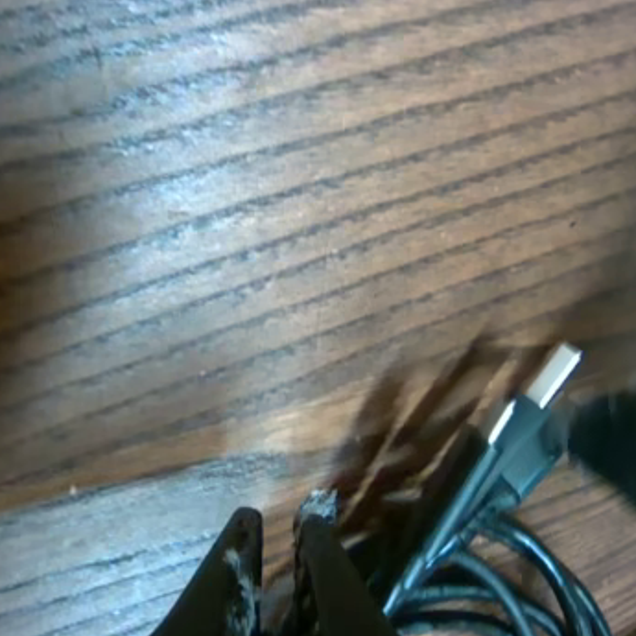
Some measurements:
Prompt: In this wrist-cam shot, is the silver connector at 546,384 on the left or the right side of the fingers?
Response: Hmm, right.

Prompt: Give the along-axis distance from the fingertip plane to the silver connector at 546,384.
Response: I'd say 4 centimetres.

